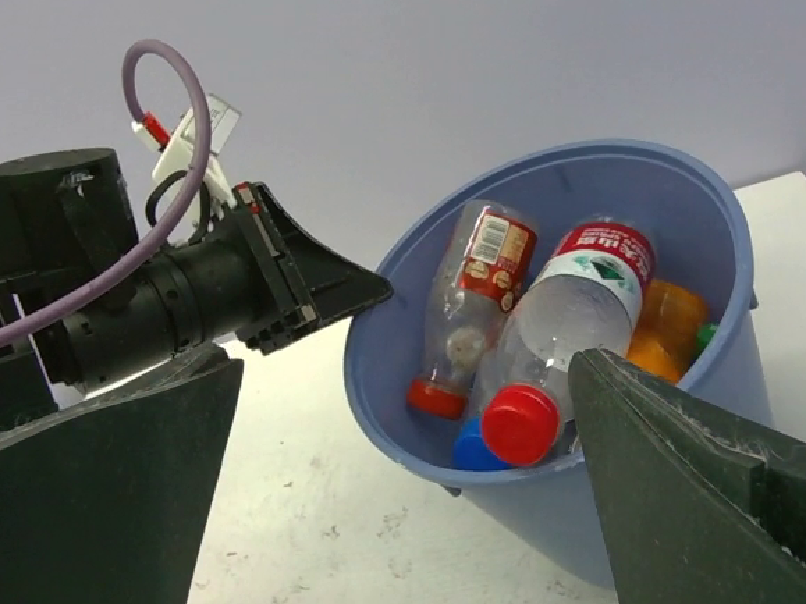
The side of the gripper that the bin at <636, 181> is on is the right.
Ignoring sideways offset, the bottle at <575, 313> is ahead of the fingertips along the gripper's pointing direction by 11.7 centimeters.
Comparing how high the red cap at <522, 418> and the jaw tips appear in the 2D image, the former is lower.
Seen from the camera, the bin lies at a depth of 38.8 centimeters.
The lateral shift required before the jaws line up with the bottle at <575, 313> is 9.2 centimeters to the right.
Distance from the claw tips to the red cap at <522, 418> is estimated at 14.8 centimeters.
